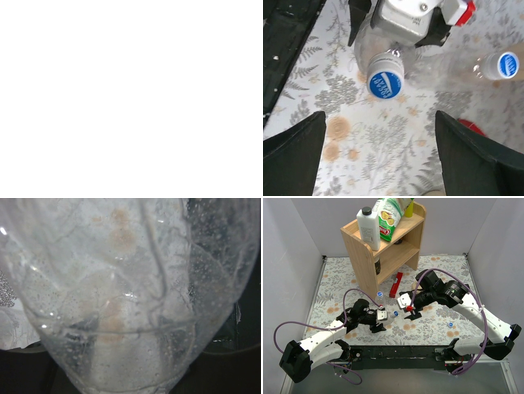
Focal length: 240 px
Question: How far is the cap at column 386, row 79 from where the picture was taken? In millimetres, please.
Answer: 182

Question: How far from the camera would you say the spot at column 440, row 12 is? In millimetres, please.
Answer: 188

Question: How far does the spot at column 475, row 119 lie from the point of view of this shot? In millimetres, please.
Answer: 513

